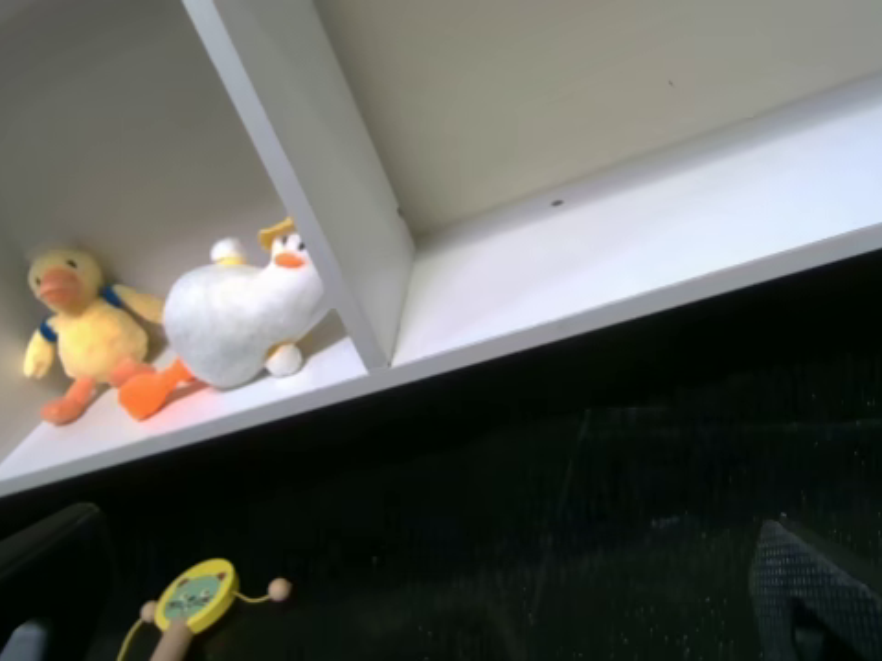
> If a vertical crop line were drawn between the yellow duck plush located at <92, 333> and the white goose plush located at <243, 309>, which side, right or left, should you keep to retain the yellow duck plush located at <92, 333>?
Left
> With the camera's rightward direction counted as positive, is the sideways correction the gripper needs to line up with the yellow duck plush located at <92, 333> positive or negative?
Negative
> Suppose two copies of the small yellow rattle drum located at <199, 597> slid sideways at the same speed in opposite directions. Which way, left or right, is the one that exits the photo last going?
Right
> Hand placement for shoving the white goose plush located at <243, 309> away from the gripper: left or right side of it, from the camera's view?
Right
